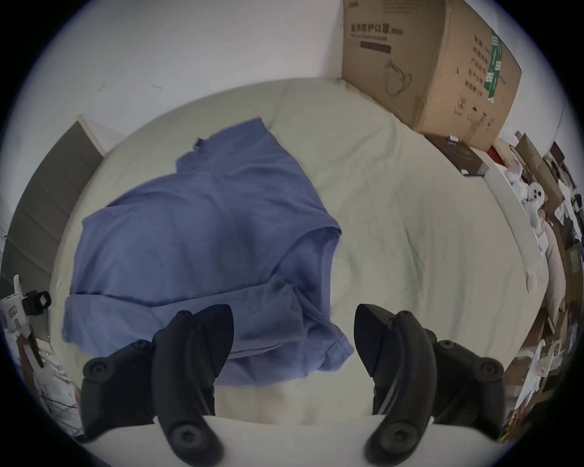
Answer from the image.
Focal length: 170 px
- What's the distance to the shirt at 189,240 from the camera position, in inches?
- roughly 8.0 in
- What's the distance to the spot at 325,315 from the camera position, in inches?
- roughly 6.2 in
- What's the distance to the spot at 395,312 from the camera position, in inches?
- roughly 6.2 in
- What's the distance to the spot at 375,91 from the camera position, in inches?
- roughly 17.2 in
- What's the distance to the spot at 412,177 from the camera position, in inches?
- roughly 9.8 in
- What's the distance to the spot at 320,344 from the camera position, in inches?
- roughly 5.6 in
